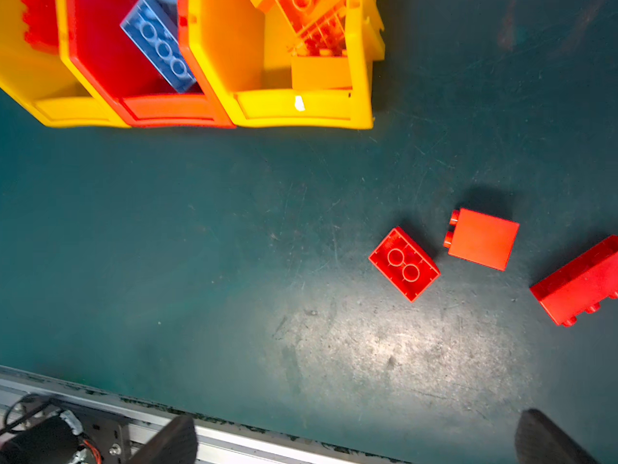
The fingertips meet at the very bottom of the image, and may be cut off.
**Question:** How deep is the blue brick located at (147,25) relative to the fingertips, in the gripper's pointing direction? A rough figure will do. Don't use digits.
**Answer:** Two hundred sixty-one millimetres

**Question:** Give the distance from the end effector fingertips to the yellow bin located at (241,41). A rough figure will do. Don't use digits.
**Answer:** Two hundred sixty-nine millimetres

**Question:** What move in the plane perpendicular to the gripper's axis makes the tool tip face the blue brick located at (147,25) head-on? A rough figure will do. Don't use digits.
**Answer:** One hundred sixty-one millimetres left, then one hundred twenty-one millimetres up

